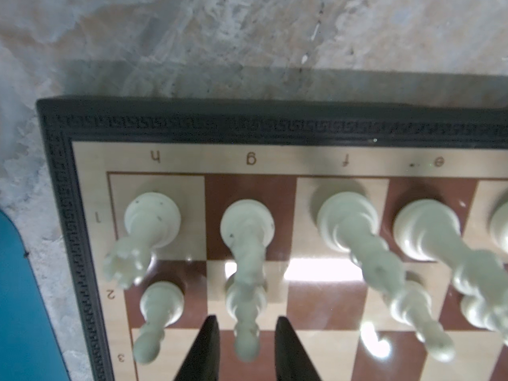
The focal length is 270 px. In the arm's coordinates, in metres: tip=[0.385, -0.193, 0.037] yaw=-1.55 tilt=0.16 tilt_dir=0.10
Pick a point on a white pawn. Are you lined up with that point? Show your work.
White pawn: pixel (248, 342)
Going straight down, the gripper lands at: (243, 330)
Offset right in the image ~ 0.002 m
Offset up in the image ~ 0.007 m (measured in the arm's xy plane; from this camera angle, the point appears below the landing spot)
Image right, in the arm's axes = (cos(yaw), sin(yaw)) = (cos(-1.55), sin(-1.55)) = (0.021, -1.000)
Image up, in the arm's axes = (-sin(yaw), cos(yaw)) = (1.000, 0.021)
Move = offset right * image right + offset up * image up = 0.002 * (0.021, -1.000) + 0.007 * (1.000, 0.021) = (0.007, -0.002) m
Target = tip + move = (0.385, -0.193) + (0.007, -0.002) = (0.392, -0.195) m
Distance to move = sqrt(0.007**2 + (-0.002)**2) = 0.007 m
Lined up (within 0.02 m)? 0.007 < 0.02, so yes
